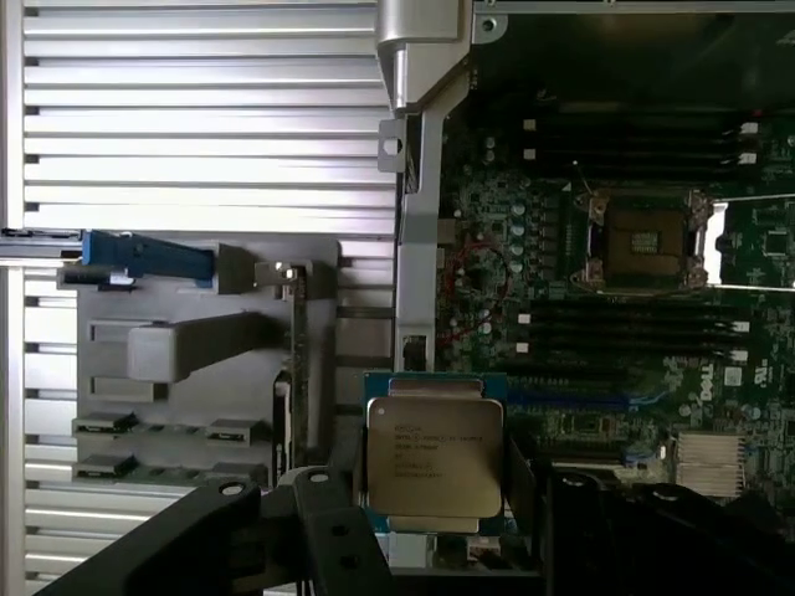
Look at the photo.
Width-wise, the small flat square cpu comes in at 3.8 centimetres.
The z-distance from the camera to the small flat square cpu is 13.6 centimetres.
